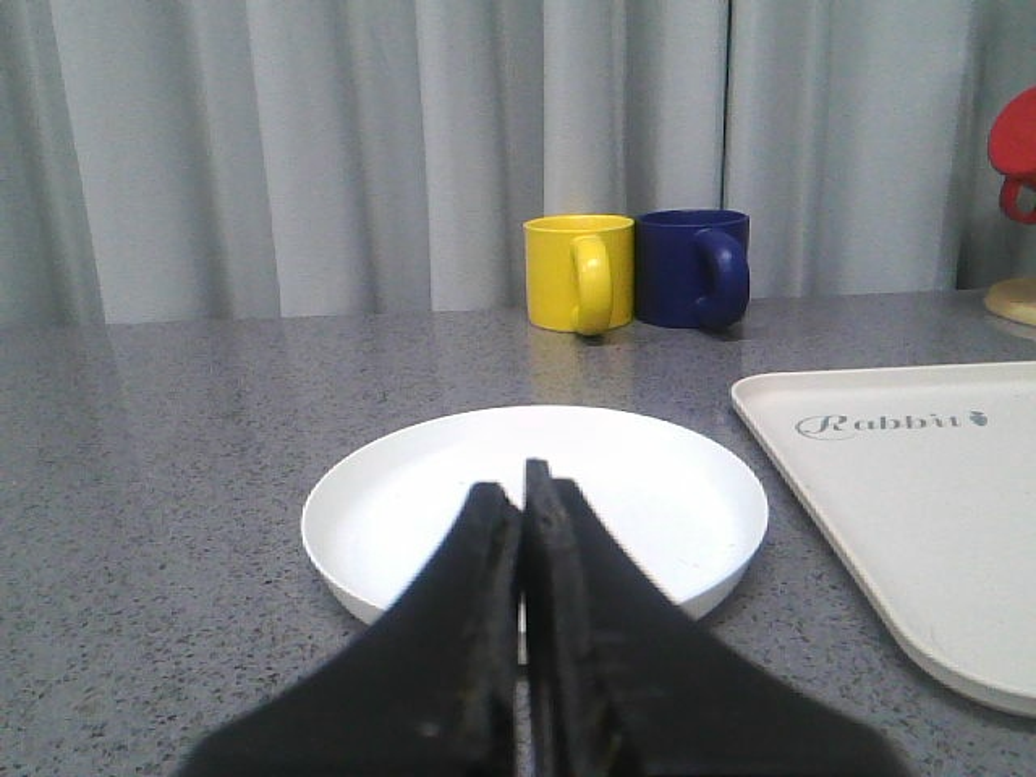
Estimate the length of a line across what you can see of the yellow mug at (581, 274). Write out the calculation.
Physical size ≈ 8.3 cm
Opposite edges: (526, 274), (632, 274)
Apparent size = 632 - 526 = 106 px
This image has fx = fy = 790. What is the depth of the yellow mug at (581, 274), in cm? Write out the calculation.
Distance from the camera = focal length · physical size / apparent size = 790 · 8.3 / 106 = 61.9 cm
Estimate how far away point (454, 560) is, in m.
0.095
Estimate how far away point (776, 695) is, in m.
0.065
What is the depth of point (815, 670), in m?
0.246
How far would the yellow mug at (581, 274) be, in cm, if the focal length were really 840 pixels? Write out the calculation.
Distance from the camera = focal length · physical size / apparent size = 840 · 8.3 / 106 = 65.8 cm
